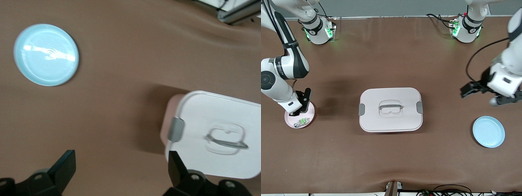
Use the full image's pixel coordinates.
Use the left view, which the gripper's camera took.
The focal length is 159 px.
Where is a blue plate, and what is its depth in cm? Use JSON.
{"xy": [46, 54], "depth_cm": 49.2}
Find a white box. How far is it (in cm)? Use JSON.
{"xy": [216, 133], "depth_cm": 44.9}
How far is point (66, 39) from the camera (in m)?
0.49
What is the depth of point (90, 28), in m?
0.50
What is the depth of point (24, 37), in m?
0.47
